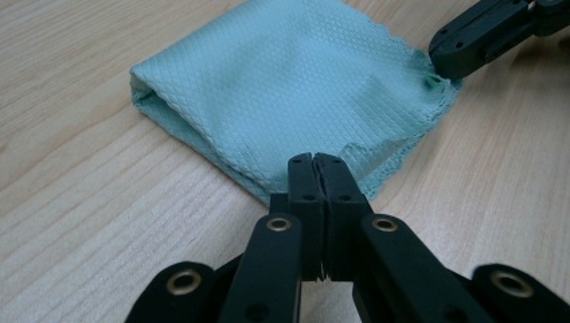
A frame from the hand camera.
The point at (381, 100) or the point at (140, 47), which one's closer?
The point at (381, 100).
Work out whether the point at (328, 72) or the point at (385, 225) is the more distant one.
The point at (328, 72).
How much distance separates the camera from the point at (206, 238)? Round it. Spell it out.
Eleven centimetres.
